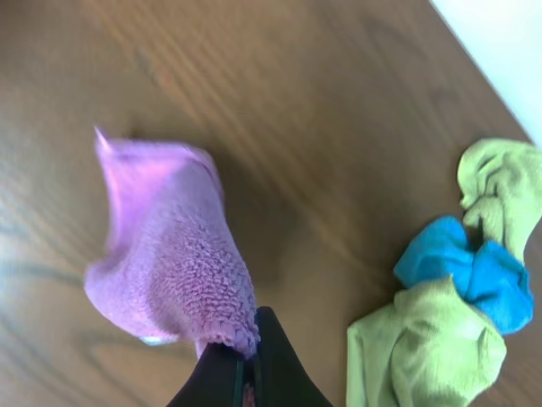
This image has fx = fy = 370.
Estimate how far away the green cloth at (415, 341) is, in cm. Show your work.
Physical size ≈ 18.2 cm
Edges: (348, 341), (503, 341)
Size in pixels = 503 - 348 = 155 px
Distance from the camera = focal length × physical size / size in pixels = 370 × 18.2 / 155 = 43.4 cm
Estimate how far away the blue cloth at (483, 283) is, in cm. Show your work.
Physical size ≈ 16.0 cm
Edges: (412, 242), (532, 311)
Size in pixels = √((532 - 412)² + (311 - 242)²) = 138 px
Distance from the camera = focal length × physical size / size in pixels = 370 × 16.0 / 138 = 42.9 cm
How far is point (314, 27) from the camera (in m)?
0.41
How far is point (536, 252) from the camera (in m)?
0.55
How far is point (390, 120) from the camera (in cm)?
45.3
